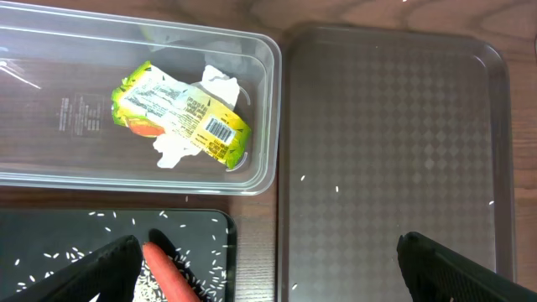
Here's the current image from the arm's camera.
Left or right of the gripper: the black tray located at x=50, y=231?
For the black tray located at x=50, y=231, it's left.
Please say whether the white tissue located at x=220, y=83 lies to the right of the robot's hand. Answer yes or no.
no
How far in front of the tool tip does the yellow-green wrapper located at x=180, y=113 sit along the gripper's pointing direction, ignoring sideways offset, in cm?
18.1 cm.
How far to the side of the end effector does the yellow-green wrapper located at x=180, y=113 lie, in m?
Roughly 0.086 m to the left.
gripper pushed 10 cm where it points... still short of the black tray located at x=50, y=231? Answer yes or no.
yes
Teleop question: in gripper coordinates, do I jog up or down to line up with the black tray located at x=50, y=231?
Move the gripper down.
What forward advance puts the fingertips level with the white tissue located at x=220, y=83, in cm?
21.8 cm from the fingertips.
